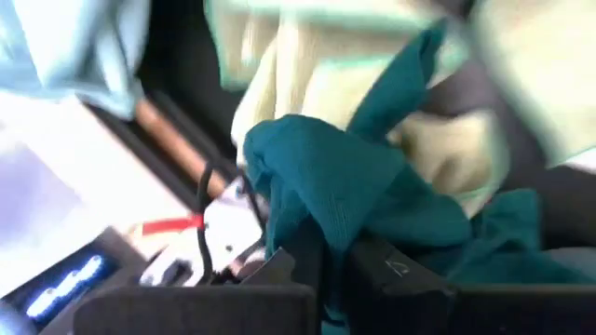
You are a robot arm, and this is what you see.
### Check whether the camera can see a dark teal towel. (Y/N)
Y.

